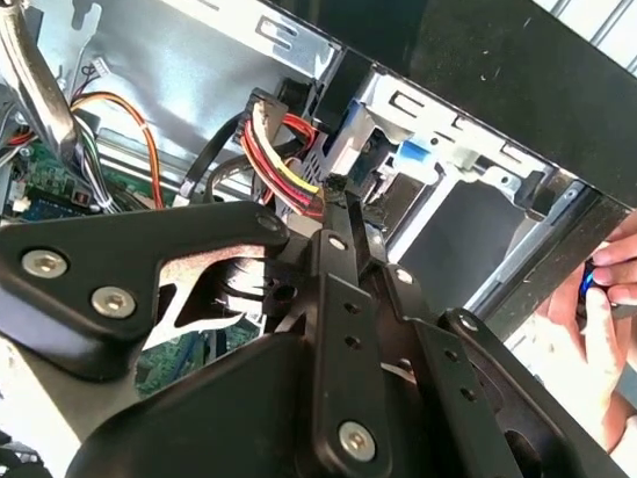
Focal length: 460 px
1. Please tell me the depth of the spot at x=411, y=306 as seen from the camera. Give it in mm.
It's about 112 millimeters away.
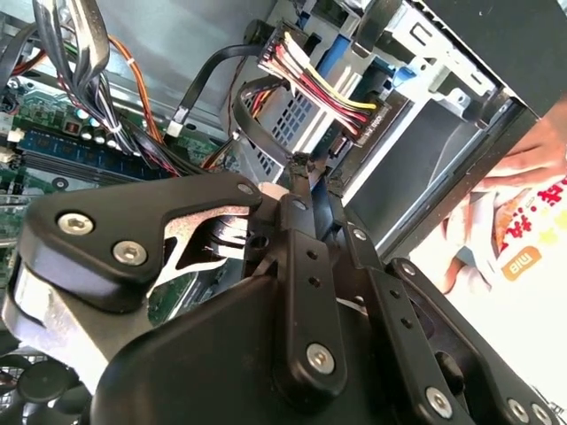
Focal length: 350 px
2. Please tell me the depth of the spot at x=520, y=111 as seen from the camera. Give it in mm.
It's about 186 millimeters away.
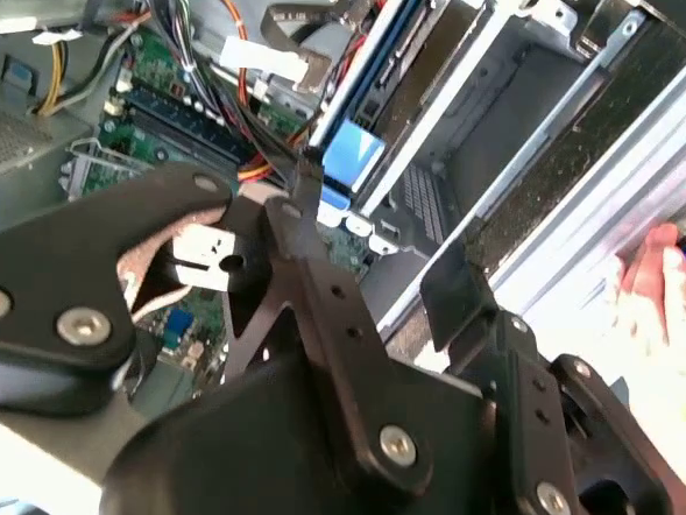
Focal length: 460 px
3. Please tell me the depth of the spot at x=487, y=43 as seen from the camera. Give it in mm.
It's about 185 millimeters away.
